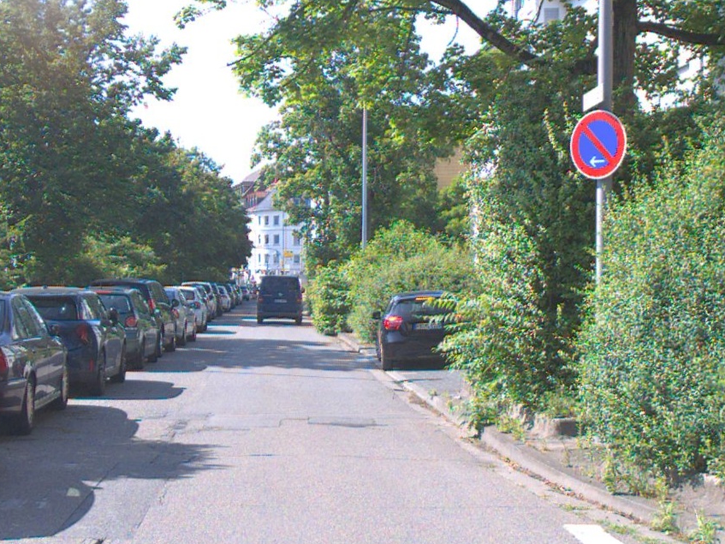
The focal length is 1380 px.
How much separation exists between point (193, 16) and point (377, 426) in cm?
577

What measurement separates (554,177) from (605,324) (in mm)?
2696

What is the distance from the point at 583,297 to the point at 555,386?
96 cm

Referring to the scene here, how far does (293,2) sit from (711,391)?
9.67 meters

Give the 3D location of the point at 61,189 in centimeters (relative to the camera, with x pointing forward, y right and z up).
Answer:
(2810, -618, 161)

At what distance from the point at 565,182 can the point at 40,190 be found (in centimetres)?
2102

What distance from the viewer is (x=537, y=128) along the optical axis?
13.6 meters

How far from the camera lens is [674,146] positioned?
13259mm

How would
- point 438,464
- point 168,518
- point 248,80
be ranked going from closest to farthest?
point 168,518, point 438,464, point 248,80

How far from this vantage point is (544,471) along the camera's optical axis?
11709 millimetres

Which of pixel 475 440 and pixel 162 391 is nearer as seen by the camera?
pixel 475 440

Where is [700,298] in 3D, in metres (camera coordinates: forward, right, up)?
(10.45, 2.52, -0.19)

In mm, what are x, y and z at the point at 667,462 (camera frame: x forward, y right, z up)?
(10035, 2186, -1303)

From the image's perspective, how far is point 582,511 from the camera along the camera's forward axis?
31.6 feet

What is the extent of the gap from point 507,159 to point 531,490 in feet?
14.3

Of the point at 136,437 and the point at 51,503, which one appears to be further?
the point at 136,437

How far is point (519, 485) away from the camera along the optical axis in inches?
432

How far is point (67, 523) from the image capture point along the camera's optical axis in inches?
353

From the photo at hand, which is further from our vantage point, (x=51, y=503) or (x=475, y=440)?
(x=475, y=440)

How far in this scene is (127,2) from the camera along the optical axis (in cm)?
3221

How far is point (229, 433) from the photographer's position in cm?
1464

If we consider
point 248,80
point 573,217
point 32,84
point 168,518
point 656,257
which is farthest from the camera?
point 32,84

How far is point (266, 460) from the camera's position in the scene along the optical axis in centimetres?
1244
